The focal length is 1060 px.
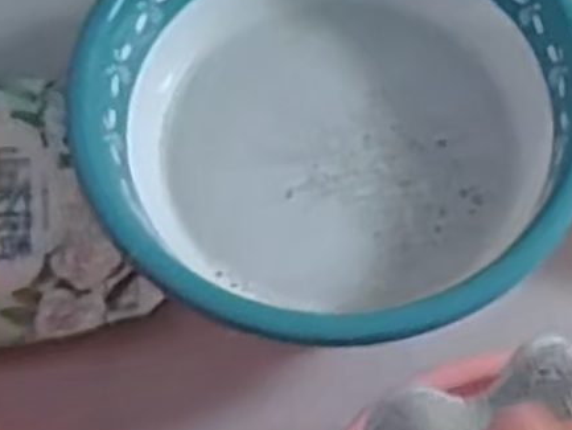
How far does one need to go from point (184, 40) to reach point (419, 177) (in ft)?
0.73

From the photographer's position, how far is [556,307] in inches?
31.27

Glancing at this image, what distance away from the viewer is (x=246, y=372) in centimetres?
85.7

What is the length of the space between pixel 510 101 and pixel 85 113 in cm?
32.5

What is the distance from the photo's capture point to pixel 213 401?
85.2 centimetres

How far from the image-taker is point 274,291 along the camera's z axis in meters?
0.79

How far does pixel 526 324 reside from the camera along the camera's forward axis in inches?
31.11

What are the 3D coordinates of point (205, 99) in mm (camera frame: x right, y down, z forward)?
(-61, -90, 862)

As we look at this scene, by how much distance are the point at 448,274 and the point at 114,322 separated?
257mm

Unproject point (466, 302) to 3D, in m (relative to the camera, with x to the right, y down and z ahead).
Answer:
(0.123, 0.059, 0.706)

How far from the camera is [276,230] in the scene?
80.8 centimetres

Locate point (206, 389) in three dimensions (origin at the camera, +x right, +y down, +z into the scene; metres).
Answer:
(-0.061, 0.140, 0.853)

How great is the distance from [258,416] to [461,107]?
11.62 inches

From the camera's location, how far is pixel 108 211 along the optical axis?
0.71m

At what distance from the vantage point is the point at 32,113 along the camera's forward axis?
0.87 m

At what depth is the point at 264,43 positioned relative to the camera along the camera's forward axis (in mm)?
881
